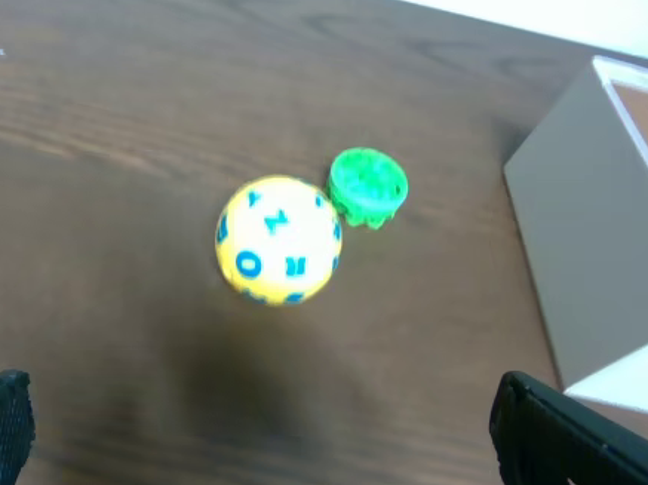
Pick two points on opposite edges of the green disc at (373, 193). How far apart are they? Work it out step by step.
Physical size: about 5.5 cm
Edges: (342, 151), (391, 217)
Apparent size = sqrt((391 - 342)^2 + (217 - 151)^2) = 82 px
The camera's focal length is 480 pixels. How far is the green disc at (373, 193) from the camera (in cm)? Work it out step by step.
Depth = focal length * physical size / apparent size = 480 * 5.5 / 82 = 32.2 cm
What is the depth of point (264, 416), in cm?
22.8
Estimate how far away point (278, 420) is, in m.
0.228
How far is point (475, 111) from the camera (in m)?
0.432
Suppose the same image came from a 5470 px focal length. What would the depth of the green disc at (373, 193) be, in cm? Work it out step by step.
Depth = focal length * physical size / apparent size = 5470 * 5.5 / 82 = 366.9 cm
